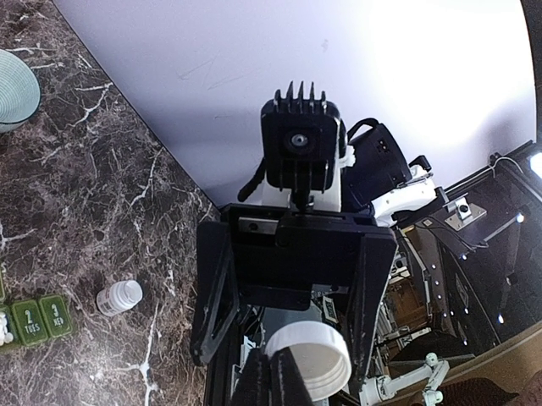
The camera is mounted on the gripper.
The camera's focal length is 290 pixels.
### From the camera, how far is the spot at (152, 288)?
approximately 14.9 inches

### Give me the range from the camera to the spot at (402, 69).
approximately 21.7 inches

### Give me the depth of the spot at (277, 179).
approximately 6.0 inches

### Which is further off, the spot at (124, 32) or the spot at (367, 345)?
the spot at (124, 32)

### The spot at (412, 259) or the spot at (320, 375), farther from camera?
the spot at (412, 259)

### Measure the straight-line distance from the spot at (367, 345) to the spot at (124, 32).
approximately 26.6 inches

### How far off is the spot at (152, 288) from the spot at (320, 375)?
approximately 13.6 inches

